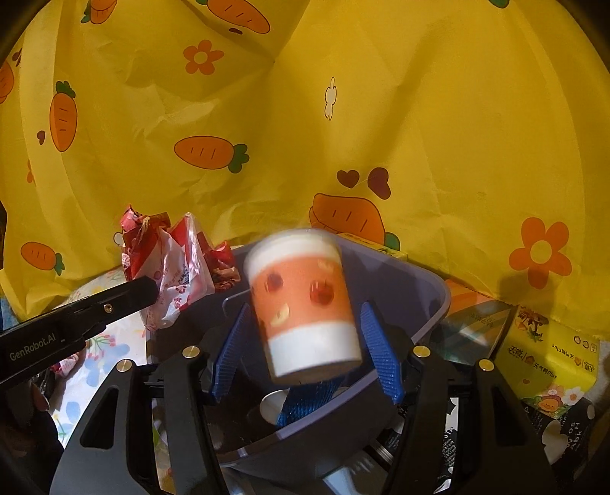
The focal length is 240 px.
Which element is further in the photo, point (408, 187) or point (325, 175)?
point (325, 175)

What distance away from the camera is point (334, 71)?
27.9 cm

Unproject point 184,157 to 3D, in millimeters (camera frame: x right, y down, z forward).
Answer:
(-260, -201, 440)

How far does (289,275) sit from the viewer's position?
11.2 cm

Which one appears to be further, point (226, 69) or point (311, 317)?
point (226, 69)

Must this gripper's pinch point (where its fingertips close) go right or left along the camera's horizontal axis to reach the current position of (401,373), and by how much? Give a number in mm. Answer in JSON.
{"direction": "right", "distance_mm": 32}

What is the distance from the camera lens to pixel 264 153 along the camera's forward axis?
1.607 feet

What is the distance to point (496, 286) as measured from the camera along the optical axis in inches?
8.48

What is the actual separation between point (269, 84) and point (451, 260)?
0.475 m

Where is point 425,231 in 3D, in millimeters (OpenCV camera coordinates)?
(170, -25, 297)

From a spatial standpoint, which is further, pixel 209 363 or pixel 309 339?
pixel 309 339

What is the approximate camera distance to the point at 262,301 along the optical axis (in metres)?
0.113

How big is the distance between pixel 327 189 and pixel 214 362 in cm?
35.1

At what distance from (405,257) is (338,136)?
210 mm

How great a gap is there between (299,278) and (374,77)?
10.93 inches

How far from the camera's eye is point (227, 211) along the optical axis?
1.720ft

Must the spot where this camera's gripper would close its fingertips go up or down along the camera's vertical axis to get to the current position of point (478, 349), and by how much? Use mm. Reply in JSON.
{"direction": "down", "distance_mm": 71}

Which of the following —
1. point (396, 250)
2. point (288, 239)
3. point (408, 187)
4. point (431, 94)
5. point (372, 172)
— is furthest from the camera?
point (396, 250)

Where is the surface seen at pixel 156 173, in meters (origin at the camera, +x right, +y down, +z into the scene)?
(-0.321, -0.166, 0.424)

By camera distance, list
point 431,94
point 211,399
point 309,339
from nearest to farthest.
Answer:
point 211,399, point 309,339, point 431,94

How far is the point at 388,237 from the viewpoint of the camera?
366 mm

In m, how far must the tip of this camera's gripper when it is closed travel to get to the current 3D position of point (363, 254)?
0.136

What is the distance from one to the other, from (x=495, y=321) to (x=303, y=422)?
0.242 m

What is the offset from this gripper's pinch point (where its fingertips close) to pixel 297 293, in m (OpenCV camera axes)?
(-0.004, -0.016, -0.022)

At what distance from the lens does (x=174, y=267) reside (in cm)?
12.7

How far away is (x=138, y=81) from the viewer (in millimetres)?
322

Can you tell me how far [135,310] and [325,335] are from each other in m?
0.109
